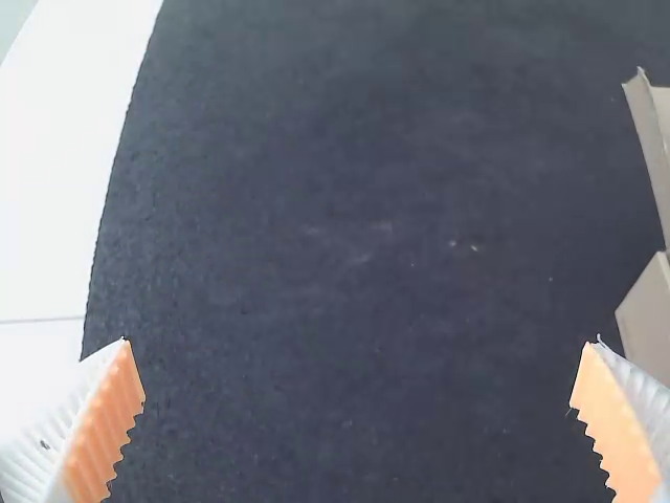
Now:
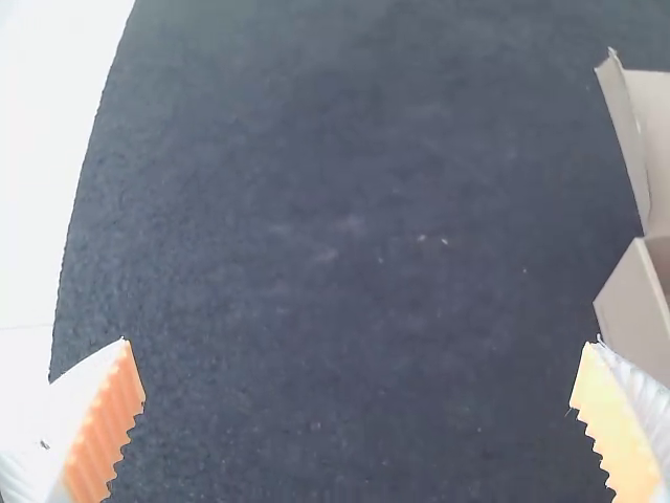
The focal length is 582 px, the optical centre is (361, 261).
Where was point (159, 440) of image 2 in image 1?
[192, 434]
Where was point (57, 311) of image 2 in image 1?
[88, 305]
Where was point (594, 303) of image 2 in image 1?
[615, 313]
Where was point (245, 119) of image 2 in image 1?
[279, 120]
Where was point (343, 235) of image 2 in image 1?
[375, 238]
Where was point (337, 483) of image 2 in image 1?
[365, 479]
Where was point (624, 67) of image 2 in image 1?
[647, 80]
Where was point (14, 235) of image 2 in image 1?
[43, 227]
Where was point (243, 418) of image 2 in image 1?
[275, 415]
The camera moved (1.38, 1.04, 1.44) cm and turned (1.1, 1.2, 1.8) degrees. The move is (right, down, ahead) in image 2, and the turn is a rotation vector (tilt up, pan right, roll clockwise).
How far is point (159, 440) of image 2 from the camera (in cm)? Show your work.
In image 1: (192, 434)
Lens distortion: too large to triangulate
Depth ≈ 34.2 cm
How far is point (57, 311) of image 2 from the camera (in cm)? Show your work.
In image 1: (88, 305)
Lens distortion: too large to triangulate
Depth ≈ 39.0 cm
